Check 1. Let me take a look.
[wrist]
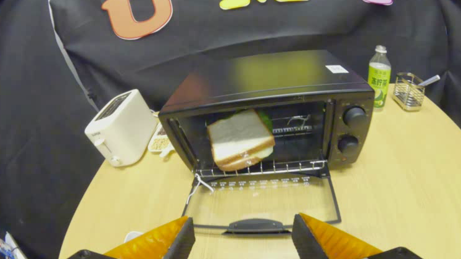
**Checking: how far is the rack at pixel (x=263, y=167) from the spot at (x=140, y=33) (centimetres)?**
About 75.8 cm.

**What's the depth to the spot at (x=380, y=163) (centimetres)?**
About 33.0 cm.

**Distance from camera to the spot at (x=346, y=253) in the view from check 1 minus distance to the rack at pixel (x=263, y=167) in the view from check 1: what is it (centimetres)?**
About -28.1 cm.

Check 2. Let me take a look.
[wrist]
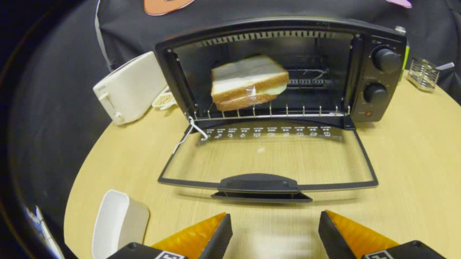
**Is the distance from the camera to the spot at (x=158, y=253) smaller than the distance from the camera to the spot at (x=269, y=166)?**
Yep.

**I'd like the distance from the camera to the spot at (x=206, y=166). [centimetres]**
About 26.1 cm.

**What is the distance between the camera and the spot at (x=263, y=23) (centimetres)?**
About 17.1 cm.

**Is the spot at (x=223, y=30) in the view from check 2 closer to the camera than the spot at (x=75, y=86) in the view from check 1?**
Yep.

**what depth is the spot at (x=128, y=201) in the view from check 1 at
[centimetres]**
About 40.5 cm.

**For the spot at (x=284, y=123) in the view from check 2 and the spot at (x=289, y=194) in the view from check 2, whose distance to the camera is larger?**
The spot at (x=284, y=123) in the view from check 2.

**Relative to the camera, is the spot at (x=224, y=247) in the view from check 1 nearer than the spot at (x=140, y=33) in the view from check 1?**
Yep.

